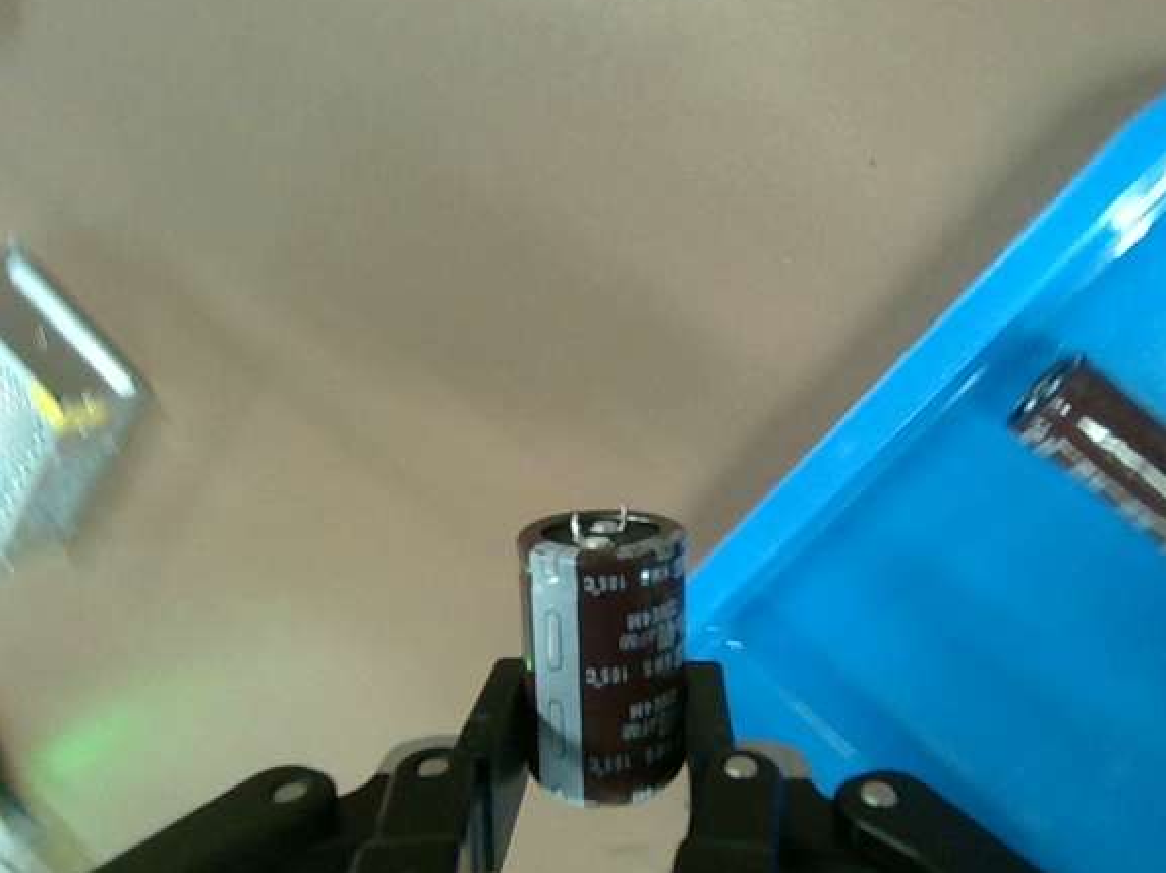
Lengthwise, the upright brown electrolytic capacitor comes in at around 5.0 centimeters.
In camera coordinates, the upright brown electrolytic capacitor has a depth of 13.0 centimeters.
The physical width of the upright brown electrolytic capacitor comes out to 2.8 centimeters.
